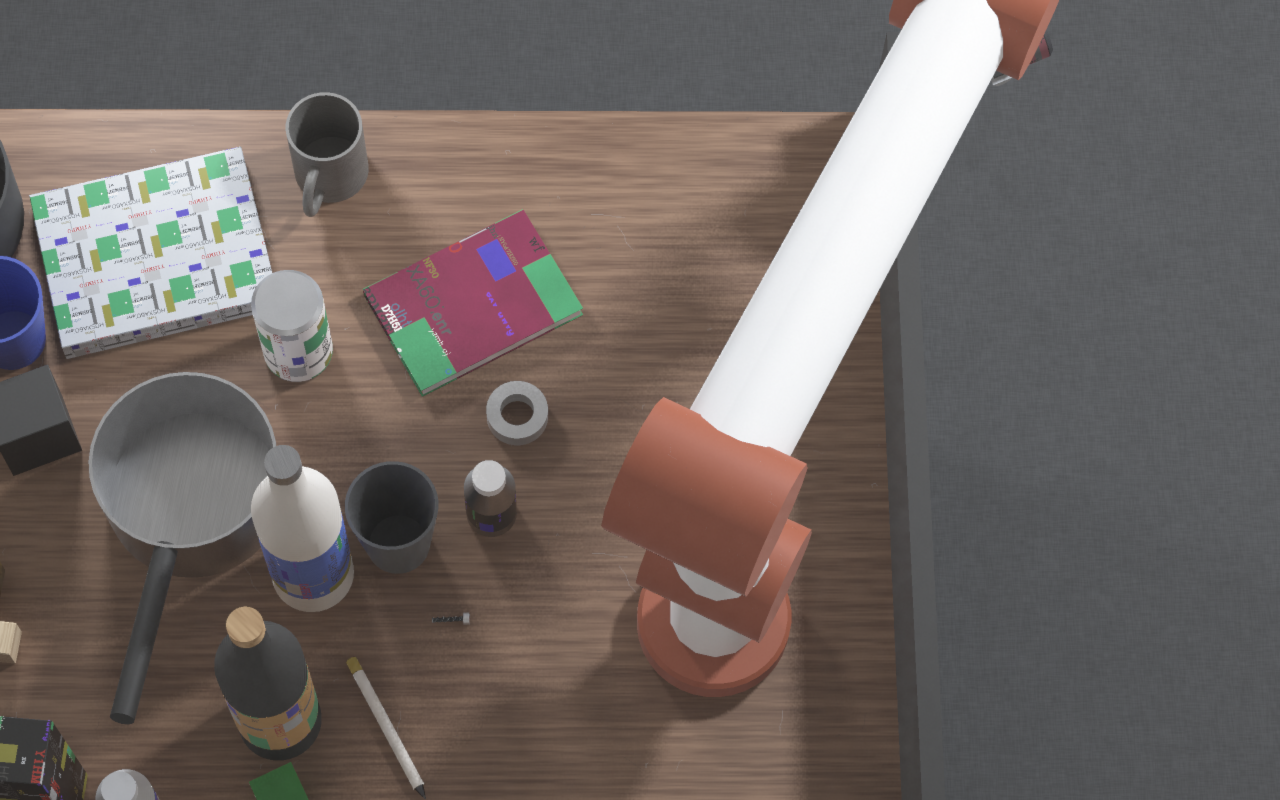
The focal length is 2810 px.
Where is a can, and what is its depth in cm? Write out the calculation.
Location: (292, 325)
Edge pixels: (258, 334), (326, 316)
Size in pixels = sqrt((326 - 258)**2 + (334 - 316)**2) = 70 px
True size ~ 6.5 cm
Distance = focal length * true size / size in pixels = 2810 * 6.5 / 70 = 260.9 cm
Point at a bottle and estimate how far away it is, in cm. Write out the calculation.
Location: (267, 686)
Edge pixels: (224, 696), (307, 669)
Size in pixels = sqrt((307 - 224)**2 + (696 - 669)**2) = 87 px
True size ~ 7.3 cm
Distance = focal length * true size / size in pixels = 2810 * 7.3 / 87 = 235.8 cm
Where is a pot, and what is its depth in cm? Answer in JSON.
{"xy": [177, 492], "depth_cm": 263.3}
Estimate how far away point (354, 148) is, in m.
2.673
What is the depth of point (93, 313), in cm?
266.9
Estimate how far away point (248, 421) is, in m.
2.637
